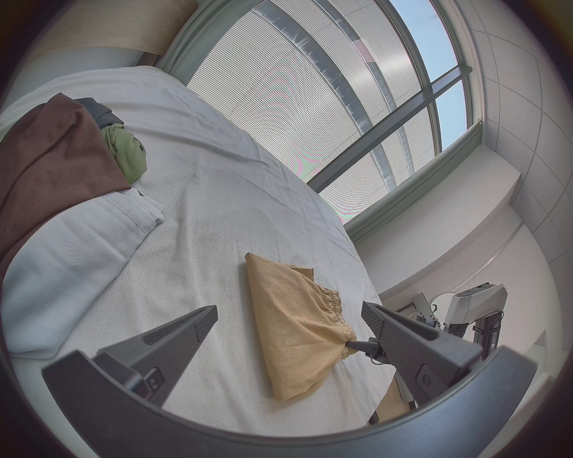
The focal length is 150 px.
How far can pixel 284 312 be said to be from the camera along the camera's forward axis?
0.730ft

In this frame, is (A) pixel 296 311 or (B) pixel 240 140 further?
(B) pixel 240 140

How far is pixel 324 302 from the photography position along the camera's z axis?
323 mm

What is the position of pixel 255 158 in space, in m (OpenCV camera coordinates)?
(-0.149, -0.335, 0.682)

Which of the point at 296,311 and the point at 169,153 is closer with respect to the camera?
the point at 296,311

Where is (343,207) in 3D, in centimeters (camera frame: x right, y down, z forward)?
(66.1, -25.9, 171.9)

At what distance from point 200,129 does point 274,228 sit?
45.1 cm

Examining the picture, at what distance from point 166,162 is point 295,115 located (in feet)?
3.593

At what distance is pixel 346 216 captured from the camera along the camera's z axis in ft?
5.991

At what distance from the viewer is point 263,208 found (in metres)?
0.463

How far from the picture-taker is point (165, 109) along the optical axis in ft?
1.127

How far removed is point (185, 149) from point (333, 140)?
50.04 inches

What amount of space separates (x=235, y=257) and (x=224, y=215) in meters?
0.101

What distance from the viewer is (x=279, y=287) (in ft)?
0.849

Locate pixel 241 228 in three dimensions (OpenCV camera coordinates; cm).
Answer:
(-10.2, -0.2, 34.3)

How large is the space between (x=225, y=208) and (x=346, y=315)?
1.590 feet

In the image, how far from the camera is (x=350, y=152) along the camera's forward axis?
1.289 meters

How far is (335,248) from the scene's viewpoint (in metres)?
0.799

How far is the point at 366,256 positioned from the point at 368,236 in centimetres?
28.3

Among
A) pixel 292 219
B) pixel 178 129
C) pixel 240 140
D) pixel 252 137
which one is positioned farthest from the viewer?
pixel 252 137

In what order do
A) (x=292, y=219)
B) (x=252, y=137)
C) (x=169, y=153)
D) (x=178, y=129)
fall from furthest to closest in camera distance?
(x=252, y=137) > (x=292, y=219) > (x=178, y=129) > (x=169, y=153)

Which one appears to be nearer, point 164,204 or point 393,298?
point 164,204

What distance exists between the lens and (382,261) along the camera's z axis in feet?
5.756
